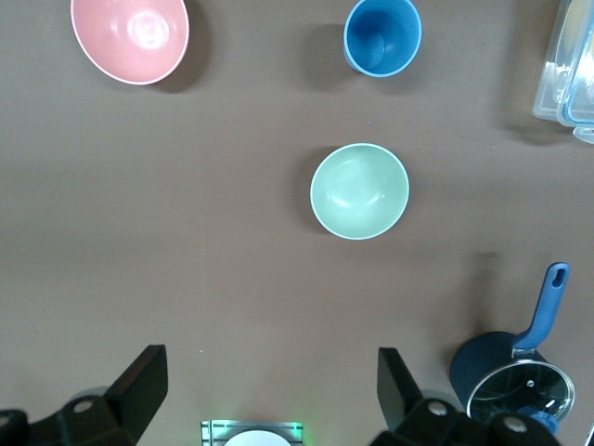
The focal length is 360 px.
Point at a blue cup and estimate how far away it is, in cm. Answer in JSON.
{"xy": [382, 28], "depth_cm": 45.6}
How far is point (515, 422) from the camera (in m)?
0.095
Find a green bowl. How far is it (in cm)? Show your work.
Position in the image: (359, 185)
Opposite edges: (310, 191), (408, 191)
Apparent size = 408 − 310 = 98 px
Actual size ≈ 13.7 cm
Depth = focal length × actual size / apparent size = 360 × 13.7 / 98 = 50.3 cm
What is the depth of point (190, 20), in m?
0.467
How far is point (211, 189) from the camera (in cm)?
54.1
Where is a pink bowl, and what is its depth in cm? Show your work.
Position in the image: (135, 39)
Opposite edges: (79, 42), (187, 42)
Apparent size = 187 − 79 = 108 px
Actual size ≈ 13.0 cm
Depth = focal length × actual size / apparent size = 360 × 13.0 / 108 = 43.3 cm
